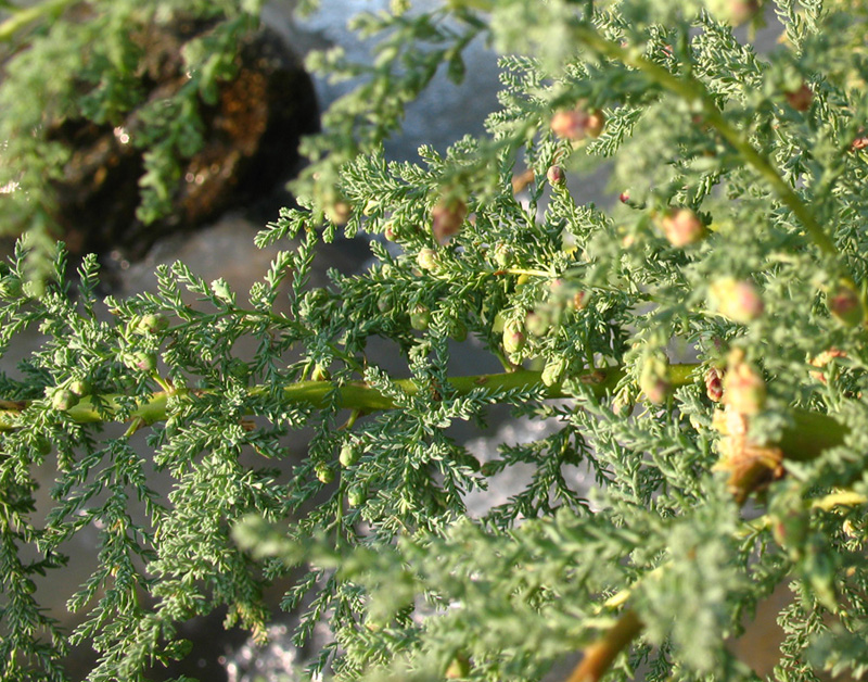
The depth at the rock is 707 mm.
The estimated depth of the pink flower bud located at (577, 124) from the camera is 228 mm.
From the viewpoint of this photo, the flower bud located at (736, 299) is 213 mm away.
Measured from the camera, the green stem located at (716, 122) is 219 mm away.
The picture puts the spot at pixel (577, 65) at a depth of 355 mm.
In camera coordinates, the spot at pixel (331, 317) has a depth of 350 mm.
